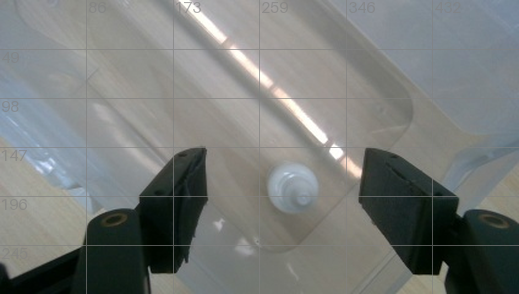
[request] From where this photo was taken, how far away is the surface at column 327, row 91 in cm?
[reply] 21.5 centimetres
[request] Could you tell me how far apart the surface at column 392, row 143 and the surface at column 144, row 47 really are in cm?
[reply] 21.4 centimetres
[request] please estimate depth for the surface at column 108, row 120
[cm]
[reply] 21.1 centimetres
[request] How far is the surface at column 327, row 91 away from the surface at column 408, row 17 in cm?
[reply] 9.1 centimetres
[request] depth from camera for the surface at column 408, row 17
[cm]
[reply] 21.7 centimetres
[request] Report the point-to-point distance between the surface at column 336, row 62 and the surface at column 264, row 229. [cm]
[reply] 14.6 centimetres
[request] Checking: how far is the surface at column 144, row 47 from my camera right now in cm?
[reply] 21.3 centimetres
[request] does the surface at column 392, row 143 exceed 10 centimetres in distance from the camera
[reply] yep
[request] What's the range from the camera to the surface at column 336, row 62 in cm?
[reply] 21.5 centimetres
